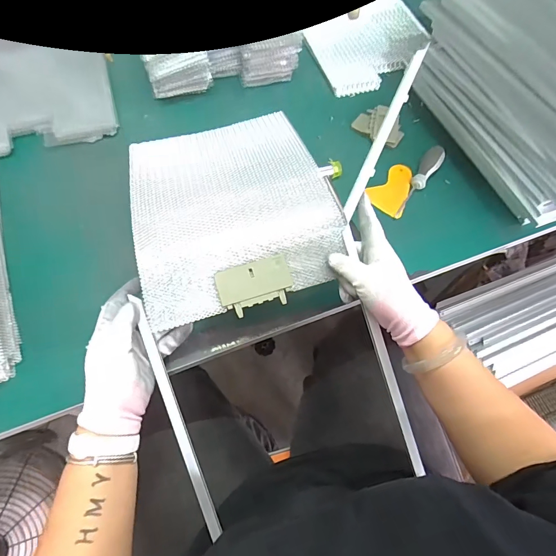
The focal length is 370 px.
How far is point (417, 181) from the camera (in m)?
0.577
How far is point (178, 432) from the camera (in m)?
0.421
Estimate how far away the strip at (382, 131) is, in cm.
46.2
